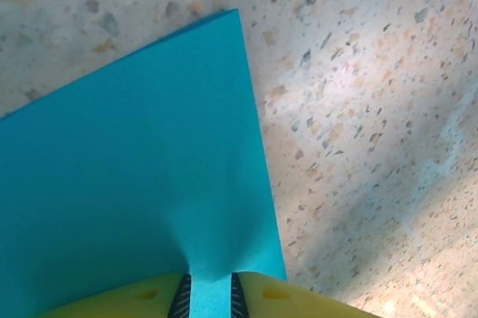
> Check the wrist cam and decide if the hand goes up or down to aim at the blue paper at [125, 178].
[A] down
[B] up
[B]
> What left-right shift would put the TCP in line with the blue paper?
Left 1.4 cm.
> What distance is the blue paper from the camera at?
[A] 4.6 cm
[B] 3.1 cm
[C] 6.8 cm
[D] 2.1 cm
[C]
